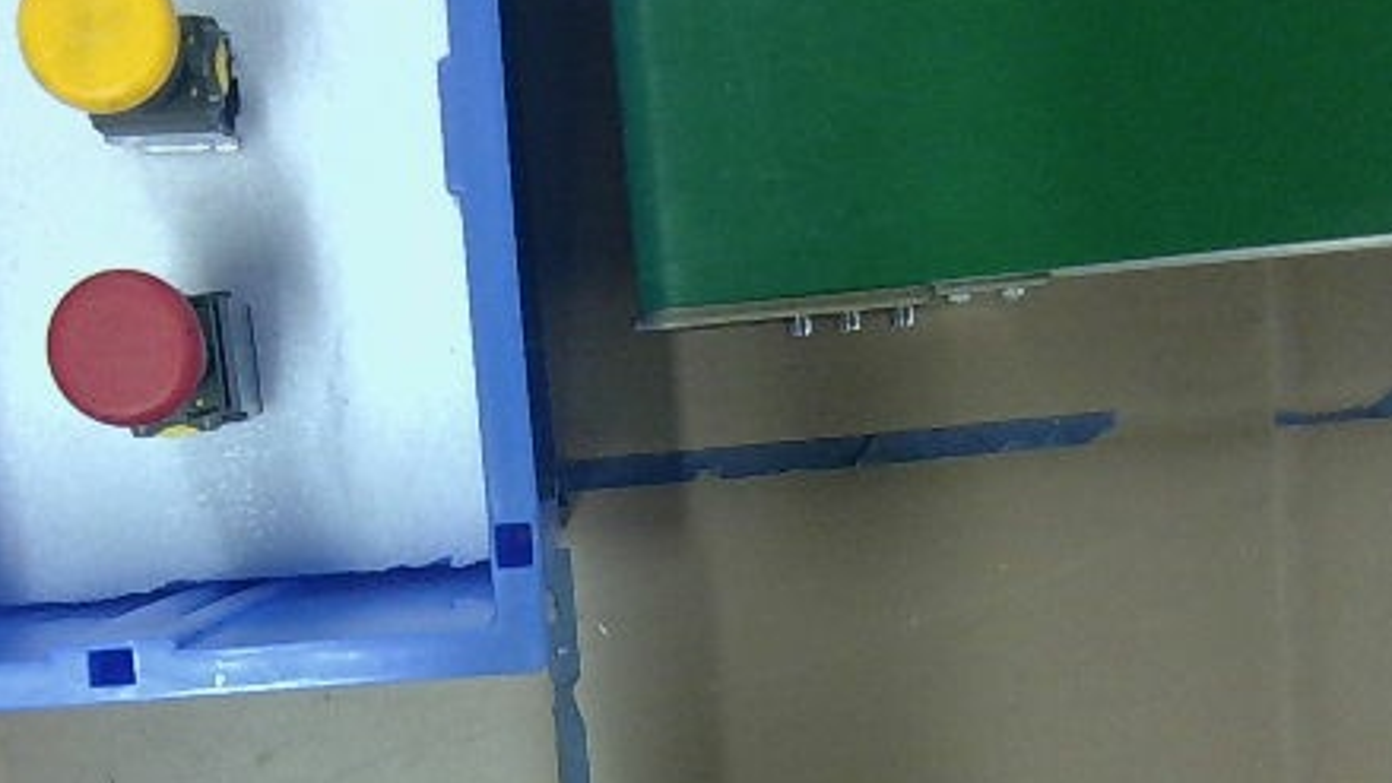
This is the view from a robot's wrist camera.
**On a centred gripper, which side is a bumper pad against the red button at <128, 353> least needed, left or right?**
right

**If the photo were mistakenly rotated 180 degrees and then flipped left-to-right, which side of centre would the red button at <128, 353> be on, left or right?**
left

